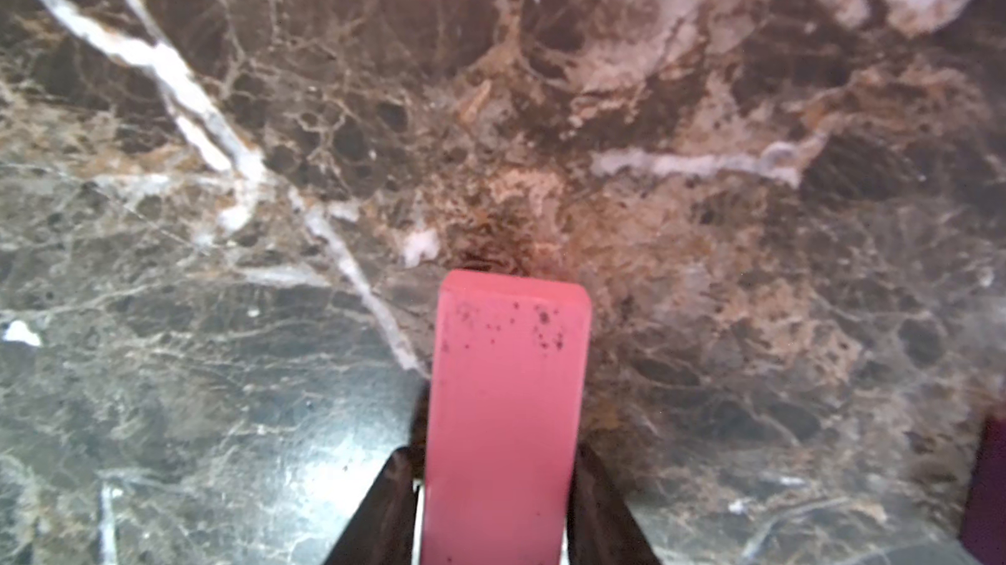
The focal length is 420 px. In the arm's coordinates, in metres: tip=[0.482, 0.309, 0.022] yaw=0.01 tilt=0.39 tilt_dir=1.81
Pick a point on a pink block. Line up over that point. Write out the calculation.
Pink block: pixel (506, 360)
Where the gripper would land: (489, 465)
Offset right in the picture ≈ 0.004 m
Offset up in the picture ≈ 0.029 m
Picture right, in the arm's axes = (cos(yaw), sin(yaw)) = (cos(0.01), sin(0.01)) = (1.000, 0.010)
Picture up, in the arm's axes = (-sin(yaw), cos(yaw)) = (-0.010, 1.000)
Move = offset right × picture right + offset up × picture up = 0.004 × (1.000, 0.010) + 0.029 × (-0.010, 1.000) = (0.004, 0.029) m
New position = tip + move = (0.482, 0.309) + (0.004, 0.029) = (0.486, 0.338) m
Length of the move = √(0.004² + 0.029²) = 0.029 m
Lined up before moving (within 0.02 m)? 0.029 ≥ 0.02, so no
